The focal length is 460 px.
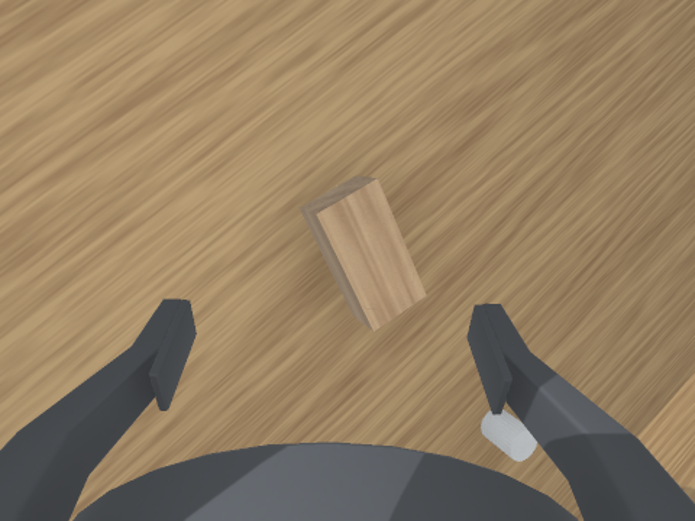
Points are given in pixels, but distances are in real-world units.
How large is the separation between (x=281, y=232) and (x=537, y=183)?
0.145m

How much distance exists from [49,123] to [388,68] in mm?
134

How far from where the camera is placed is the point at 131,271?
6.98 inches

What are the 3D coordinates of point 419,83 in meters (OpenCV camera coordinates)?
(0.032, -0.080, 0.211)

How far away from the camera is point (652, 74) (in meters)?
0.271

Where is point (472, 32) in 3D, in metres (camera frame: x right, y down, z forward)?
(0.058, -0.106, 0.217)

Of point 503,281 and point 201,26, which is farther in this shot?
point 503,281

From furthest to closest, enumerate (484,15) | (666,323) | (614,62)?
1. (666,323)
2. (614,62)
3. (484,15)

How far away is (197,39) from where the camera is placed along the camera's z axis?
0.170 meters

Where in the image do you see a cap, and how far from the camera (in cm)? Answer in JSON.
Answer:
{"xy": [508, 434], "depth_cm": 25.8}

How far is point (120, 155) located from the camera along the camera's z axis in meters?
0.168

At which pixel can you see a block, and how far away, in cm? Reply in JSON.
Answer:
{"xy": [365, 251], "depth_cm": 19.4}

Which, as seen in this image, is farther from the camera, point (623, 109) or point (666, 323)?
point (666, 323)

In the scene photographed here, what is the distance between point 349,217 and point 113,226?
0.090 meters

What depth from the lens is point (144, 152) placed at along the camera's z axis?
170mm

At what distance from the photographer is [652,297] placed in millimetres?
317

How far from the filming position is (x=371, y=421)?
0.241m

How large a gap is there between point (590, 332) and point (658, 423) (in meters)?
0.124

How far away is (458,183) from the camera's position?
0.232m
